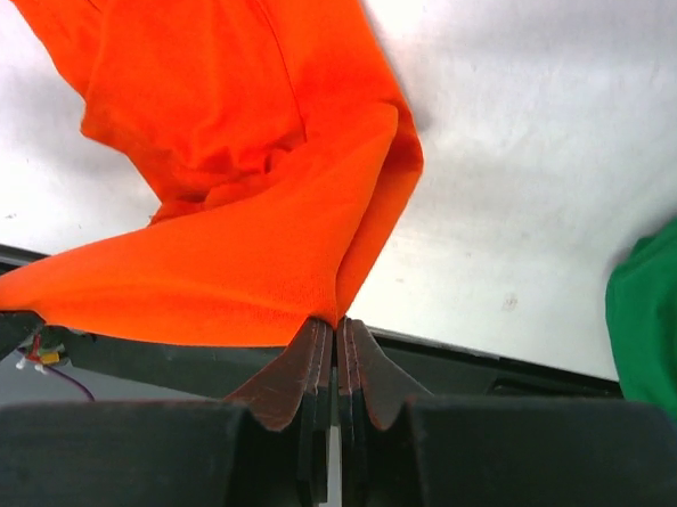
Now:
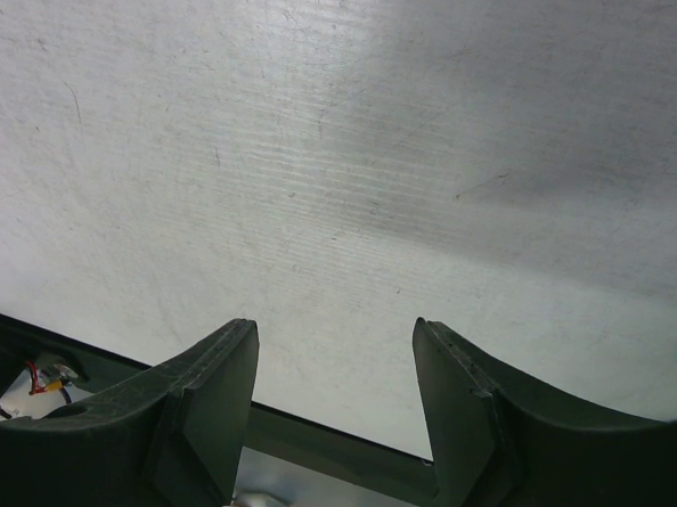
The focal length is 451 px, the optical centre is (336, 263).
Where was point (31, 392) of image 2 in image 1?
[31, 354]
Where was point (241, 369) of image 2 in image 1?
on the gripper
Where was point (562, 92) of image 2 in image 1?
out of view
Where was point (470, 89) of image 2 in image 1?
out of view
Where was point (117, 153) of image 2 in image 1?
out of view
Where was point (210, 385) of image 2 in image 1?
on the gripper
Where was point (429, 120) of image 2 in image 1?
out of view
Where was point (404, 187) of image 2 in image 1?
out of view
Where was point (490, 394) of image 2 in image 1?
on the gripper
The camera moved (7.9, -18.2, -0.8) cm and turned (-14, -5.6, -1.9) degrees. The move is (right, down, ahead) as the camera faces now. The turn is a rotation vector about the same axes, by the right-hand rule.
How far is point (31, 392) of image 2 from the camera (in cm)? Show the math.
Same point in image 1: (31, 354)
Lens distortion: small
Without the rotation = (31, 354) rotated by (14, 5.6, 1.9) degrees = (95, 232)
Shift in y = 232 - 392 = -160 px
Pixels from centre = 232 - 263 = -31 px
Depth = (focal length · move down - pixels from centre · move ahead) / shift = (451 · (-18.2) - (-31) · (-0.8)) / (-160) = (-8208.2 - 24.8) / (-160) = -8233 / (-160) = 51.5 cm
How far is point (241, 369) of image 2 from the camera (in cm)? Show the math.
Same point in image 1: it moves with the camera, so can't triangulate
Depth ≈ 12.3 cm
